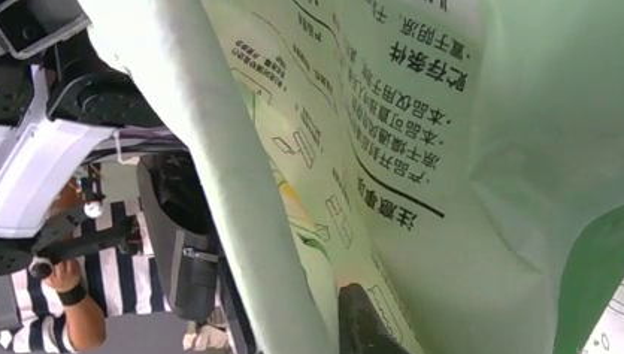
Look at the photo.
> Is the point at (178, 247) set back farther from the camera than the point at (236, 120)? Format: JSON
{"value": true}
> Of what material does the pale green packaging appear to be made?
Thin, flexible plastic film
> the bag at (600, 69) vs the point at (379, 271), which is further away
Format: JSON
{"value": "point at (379, 271)"}
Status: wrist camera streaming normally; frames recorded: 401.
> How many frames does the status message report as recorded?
The status message reports 401 recorded frames.
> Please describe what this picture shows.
A pale green package printed with dark Chinese text fills much of the close-up view, while robotic equipment and a person in a black-and-white striped top are visible at the left.
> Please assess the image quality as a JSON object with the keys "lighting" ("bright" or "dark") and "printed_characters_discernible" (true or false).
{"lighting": "bright", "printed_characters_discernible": true}
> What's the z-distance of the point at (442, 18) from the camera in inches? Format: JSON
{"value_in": 4.5}
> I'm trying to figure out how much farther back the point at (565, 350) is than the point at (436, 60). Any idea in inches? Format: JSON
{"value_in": 1.2}
